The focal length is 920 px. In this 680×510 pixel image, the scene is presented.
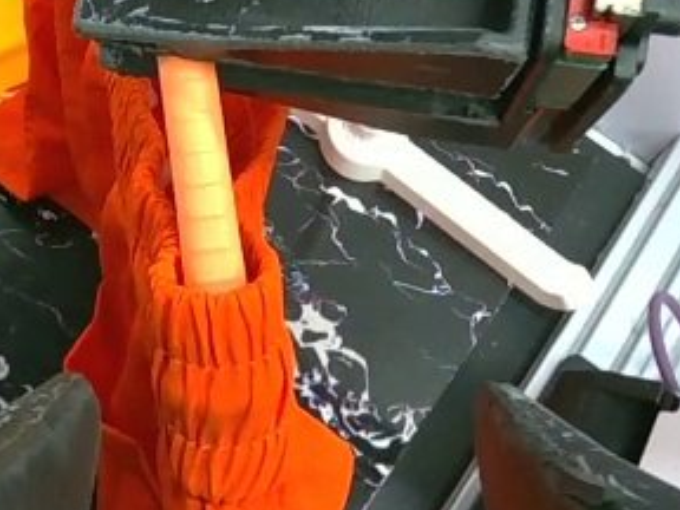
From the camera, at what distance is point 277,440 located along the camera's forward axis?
18.0 cm

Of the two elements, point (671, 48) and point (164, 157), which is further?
point (671, 48)

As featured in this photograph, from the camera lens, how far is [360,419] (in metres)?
0.582

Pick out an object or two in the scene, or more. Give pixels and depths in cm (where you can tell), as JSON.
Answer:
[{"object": "shorts", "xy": [218, 506], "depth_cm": 18.0}, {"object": "slim orange hanger", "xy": [187, 102]}]

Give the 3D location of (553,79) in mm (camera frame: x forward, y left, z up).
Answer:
(150, -34, 28)

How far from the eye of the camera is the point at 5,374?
54.7 centimetres

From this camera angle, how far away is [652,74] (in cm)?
69.5

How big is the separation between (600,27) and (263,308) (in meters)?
0.075

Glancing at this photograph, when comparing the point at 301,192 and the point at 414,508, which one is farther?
the point at 301,192

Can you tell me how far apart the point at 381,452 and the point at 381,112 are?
0.425m

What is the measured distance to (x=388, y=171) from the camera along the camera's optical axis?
2.091 feet

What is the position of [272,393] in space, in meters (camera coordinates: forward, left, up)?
(0.173, 0.013, -0.026)

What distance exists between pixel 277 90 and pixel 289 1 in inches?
0.82

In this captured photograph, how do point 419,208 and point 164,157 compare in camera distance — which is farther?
point 419,208

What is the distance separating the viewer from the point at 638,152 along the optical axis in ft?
2.413

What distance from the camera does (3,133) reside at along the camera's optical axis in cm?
57.7

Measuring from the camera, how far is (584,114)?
0.168 metres

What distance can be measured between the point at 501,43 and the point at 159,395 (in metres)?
0.089
